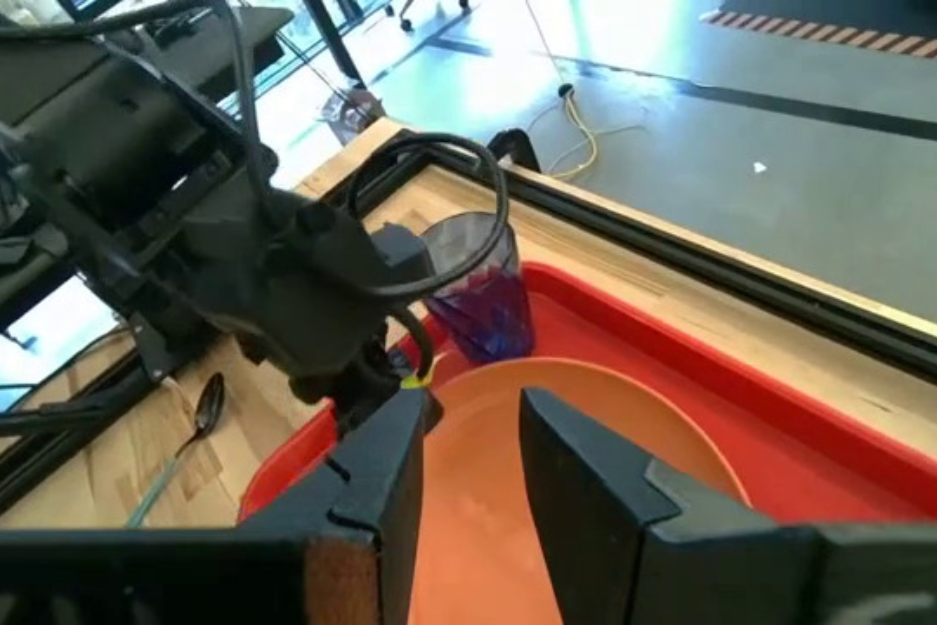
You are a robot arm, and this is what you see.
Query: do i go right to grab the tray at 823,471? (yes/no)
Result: Yes
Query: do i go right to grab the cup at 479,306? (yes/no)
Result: Yes
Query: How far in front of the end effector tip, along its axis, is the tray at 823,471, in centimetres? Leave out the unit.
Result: 19.0
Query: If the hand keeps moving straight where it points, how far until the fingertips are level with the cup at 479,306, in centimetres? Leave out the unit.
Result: 28.7
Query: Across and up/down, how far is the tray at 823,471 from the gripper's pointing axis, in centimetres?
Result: right by 23.3 and down by 15.4
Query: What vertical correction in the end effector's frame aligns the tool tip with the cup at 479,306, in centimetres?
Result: down by 8.2
